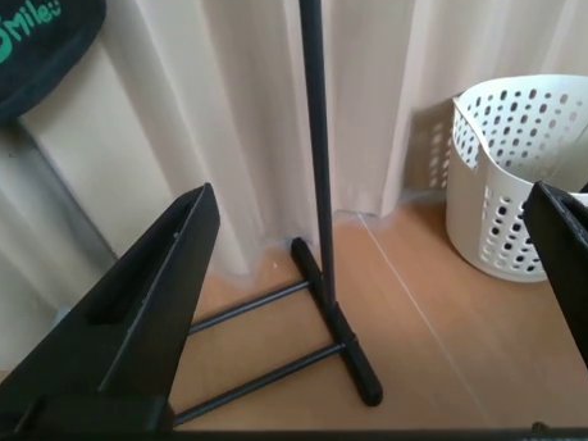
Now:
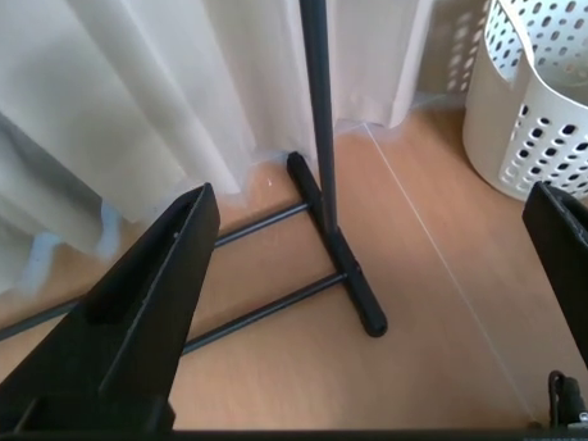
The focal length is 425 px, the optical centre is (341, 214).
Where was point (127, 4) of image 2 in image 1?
[180, 108]
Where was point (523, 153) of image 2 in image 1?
[494, 230]
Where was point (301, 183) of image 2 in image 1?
[303, 265]
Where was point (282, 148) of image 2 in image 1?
[287, 234]
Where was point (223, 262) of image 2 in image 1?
[228, 334]
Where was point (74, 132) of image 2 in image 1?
[118, 209]
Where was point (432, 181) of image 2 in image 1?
[420, 263]
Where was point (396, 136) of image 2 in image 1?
[387, 225]
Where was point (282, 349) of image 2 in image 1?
[282, 417]
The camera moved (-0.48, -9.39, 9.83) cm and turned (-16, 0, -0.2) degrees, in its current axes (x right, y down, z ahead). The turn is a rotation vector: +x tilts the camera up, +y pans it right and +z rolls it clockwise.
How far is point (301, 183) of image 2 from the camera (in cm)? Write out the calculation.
In image 1: (303, 265)
Lens distortion: small
With the camera's turn undone = (303, 265) rotated by (16, 0, 0.2) degrees = (303, 145)
Shift in y = 145 − 183 = -38 px
Pixels from centre = 145 − 214 = -69 px
Depth = (focal length × move down − pixels from centre × move ahead) / shift = (425 × (-9.39) − (-69) × 9.83) / (-38) = (-3990.75 − (-678.27)) / (-38) = -3312.48 / (-38) = 87.2 cm
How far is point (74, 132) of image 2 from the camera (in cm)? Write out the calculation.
In image 1: (118, 209)
Lens distortion: small
With the camera's turn undone = (118, 209) rotated by (16, 0, 0.2) degrees = (108, 86)
Shift in y = 86 − 132 = -46 px
Pixels from centre = 86 − 214 = -128 px
Depth = (focal length × move down − pixels from centre × move ahead) / shift = (425 × (-9.39) − (-128) × 9.83) / (-46) = (-3990.75 − (-1258.24)) / (-46) = -2732.51 / (-46) = 59.4 cm
